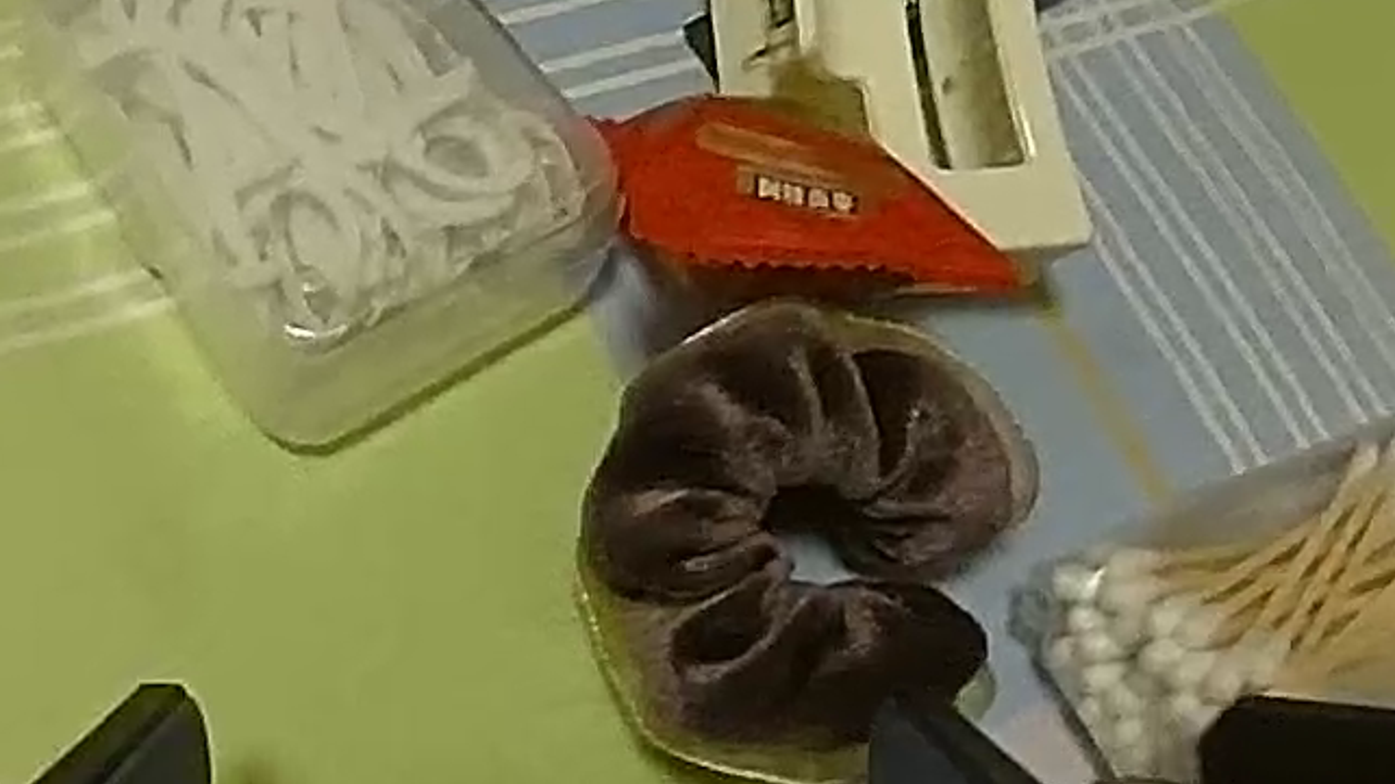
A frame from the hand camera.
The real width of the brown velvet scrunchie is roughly 45 mm.
